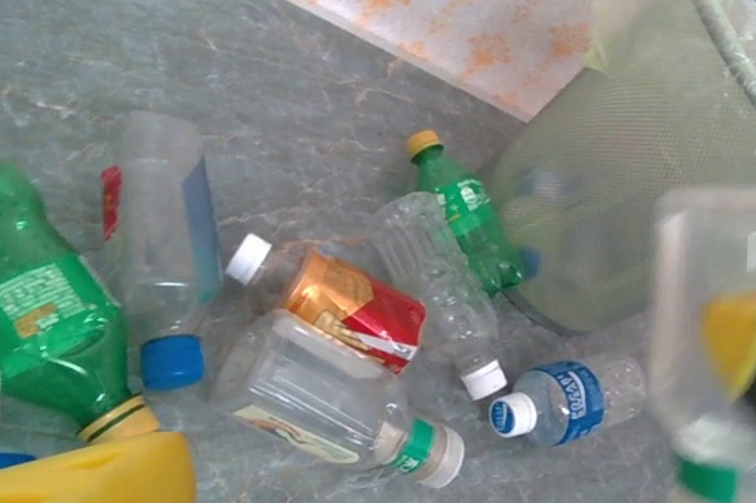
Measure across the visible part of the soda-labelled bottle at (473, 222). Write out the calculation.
Physical span ≈ 16.2 cm
Edges: (415, 134), (515, 284)
Span in the image = √((515 - 415)² + (284 - 134)²) = 180 px
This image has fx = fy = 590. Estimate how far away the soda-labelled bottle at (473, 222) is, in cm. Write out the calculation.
Depth = focal length · physical span / span in the image = 590 · 16.2 / 180 = 53.1 cm
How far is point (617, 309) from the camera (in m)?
0.535
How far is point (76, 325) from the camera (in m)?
0.270
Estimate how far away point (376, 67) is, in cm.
59.7
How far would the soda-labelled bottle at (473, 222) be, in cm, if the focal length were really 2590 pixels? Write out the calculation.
Depth = focal length · physical span / span in the image = 2590 · 16.2 / 180 = 233.1 cm
